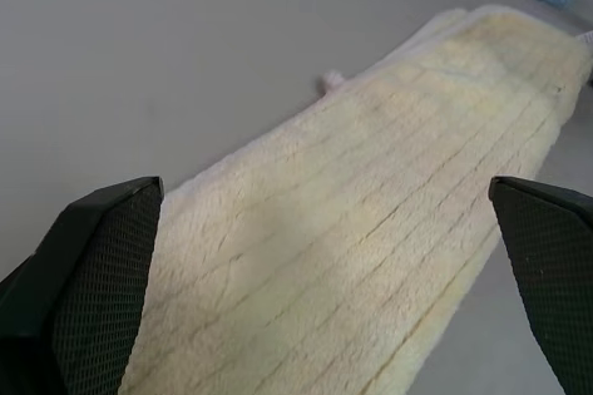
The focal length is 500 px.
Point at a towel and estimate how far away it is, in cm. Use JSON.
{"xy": [317, 258], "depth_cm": 19.5}
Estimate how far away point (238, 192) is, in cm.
21.0
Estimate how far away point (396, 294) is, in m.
0.196
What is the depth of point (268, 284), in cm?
18.3
